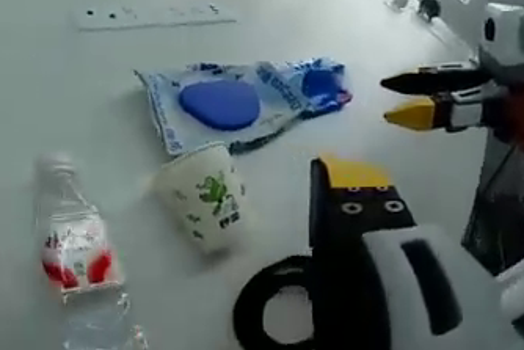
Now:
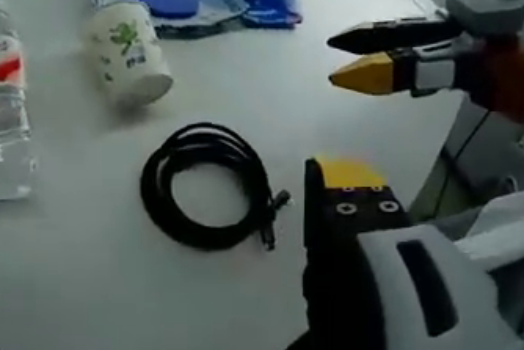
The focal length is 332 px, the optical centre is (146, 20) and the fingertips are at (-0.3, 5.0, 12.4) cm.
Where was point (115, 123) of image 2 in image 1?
[201, 266]
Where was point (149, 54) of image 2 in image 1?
[241, 207]
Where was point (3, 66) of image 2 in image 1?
[97, 264]
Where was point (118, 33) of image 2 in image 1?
[207, 190]
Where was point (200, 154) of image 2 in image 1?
[283, 281]
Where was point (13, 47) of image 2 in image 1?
[99, 234]
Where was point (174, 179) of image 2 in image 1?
[267, 310]
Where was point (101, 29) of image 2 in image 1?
[184, 183]
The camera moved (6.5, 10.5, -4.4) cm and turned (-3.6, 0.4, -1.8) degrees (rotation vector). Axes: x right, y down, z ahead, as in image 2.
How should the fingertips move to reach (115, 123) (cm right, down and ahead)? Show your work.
In image 1: (201, 266)
Lens distortion: too large to triangulate
Estimated depth: about 27.4 cm
Right of the camera: about -2.7 cm
Down from the camera: about 8.8 cm
Offset = (right, down, depth) - fingertips = (-2.7, 8.8, 27.4) - (-0.3, 5.0, 12.4) = (-2.4, 3.8, 15.0) cm
Between the fingers? no
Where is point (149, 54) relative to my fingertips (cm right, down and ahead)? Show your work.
In image 1: (241, 207)
Lens distortion: too large to triangulate
Estimated depth: about 27.3 cm
Right of the camera = (x - centre x) * depth / focal length = (149 - 146) * 27.3 / 332 = 0.2 cm
Down from the camera = (y - centre y) * depth / focal length = (54 - 20) * 27.3 / 332 = 2.8 cm
Offset = (right, down, depth) - fingertips = (0.2, 2.8, 27.3) - (-0.3, 5.0, 12.4) = (0.5, -2.2, 14.9) cm
Between the fingers? no
